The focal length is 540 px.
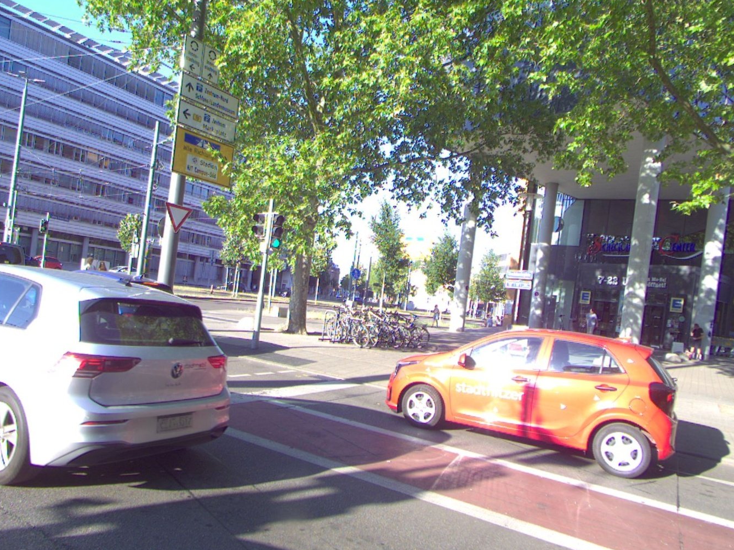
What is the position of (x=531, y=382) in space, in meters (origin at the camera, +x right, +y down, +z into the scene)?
(1.95, 1.23, 6.52)

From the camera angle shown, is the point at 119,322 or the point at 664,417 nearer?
the point at 119,322

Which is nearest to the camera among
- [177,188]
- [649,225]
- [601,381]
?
[601,381]

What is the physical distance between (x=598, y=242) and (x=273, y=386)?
107 feet

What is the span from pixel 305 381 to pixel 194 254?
71941 millimetres

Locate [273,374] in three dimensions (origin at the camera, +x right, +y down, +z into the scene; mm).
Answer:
(-1786, 1833, 10144)

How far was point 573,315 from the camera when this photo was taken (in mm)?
36246

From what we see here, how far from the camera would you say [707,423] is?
10.0 m

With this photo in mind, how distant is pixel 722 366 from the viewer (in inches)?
1017

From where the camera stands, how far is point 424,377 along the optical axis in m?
7.21

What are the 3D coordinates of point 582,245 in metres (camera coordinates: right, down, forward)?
(15.13, -1.99, 39.25)

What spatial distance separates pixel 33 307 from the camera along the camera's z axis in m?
3.66

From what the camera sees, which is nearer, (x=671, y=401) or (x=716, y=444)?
(x=671, y=401)

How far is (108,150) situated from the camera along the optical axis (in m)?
64.3

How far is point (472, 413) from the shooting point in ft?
22.6

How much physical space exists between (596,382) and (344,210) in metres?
10.9

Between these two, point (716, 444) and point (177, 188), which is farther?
point (177, 188)

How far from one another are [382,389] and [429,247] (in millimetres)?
40040

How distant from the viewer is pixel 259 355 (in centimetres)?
1235

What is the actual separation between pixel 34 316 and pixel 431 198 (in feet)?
49.8

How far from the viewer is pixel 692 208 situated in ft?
38.8

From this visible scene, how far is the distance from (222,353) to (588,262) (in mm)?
38549

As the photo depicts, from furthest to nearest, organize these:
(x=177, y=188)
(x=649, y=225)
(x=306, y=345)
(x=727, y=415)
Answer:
(x=177, y=188) → (x=649, y=225) → (x=306, y=345) → (x=727, y=415)
